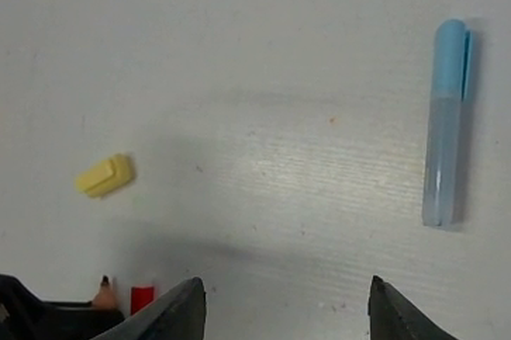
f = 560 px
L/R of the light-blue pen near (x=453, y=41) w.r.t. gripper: right
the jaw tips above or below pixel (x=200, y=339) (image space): above
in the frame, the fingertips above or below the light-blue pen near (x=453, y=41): below
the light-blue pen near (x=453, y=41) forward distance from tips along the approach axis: 196 millimetres
